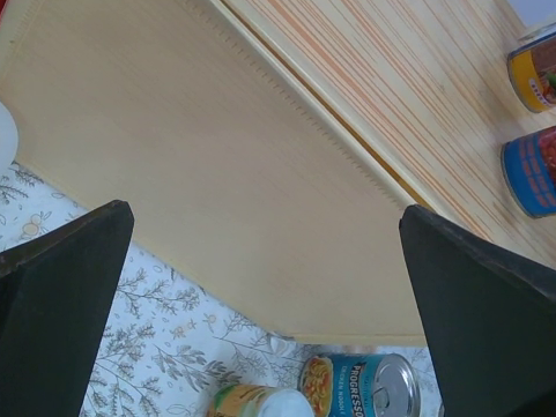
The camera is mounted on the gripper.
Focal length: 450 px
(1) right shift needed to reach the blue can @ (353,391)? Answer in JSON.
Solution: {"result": true}
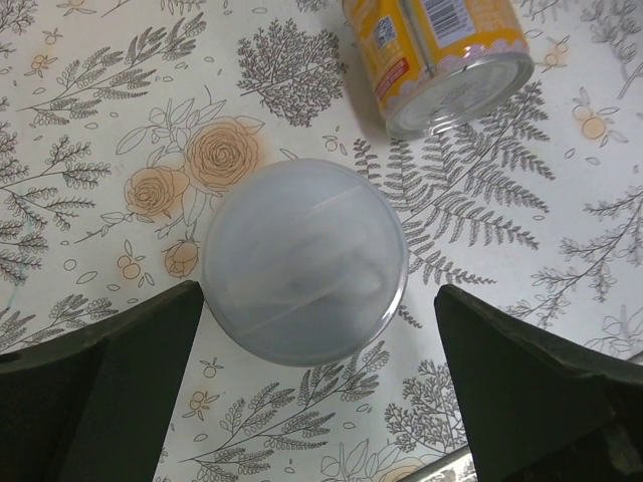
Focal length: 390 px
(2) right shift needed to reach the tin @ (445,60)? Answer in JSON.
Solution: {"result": true}
